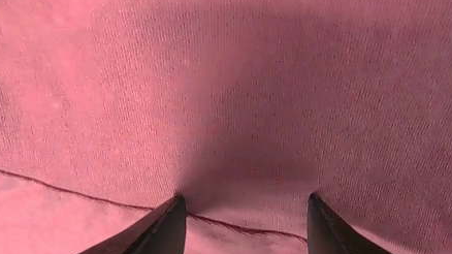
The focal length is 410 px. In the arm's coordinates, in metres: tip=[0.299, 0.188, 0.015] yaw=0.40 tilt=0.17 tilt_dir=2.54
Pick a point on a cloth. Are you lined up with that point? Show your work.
Cloth: pixel (245, 63)
Spot straight below the gripper: (244, 207)
Gap right in the picture: about 0.002 m
Gap up in the picture: about 0.060 m
Picture right, in the arm's axes = (cos(yaw), sin(yaw)) = (cos(0.40), sin(0.40)) = (0.921, 0.389)
Picture up, in the arm's axes = (-sin(yaw), cos(yaw)) = (-0.389, 0.921)
Move = gap right * picture right + gap up * picture up = 0.002 * (0.921, 0.389) + 0.060 * (-0.389, 0.921) = (-0.021, 0.056) m
New position = tip + move = (0.299, 0.188) + (-0.021, 0.056) = (0.278, 0.244) m
Distance to move = sqrt((-0.021)^2 + 0.056^2) = 0.060 m
Lined up (within 0.02 m)? 0.060 >= 0.02, so no
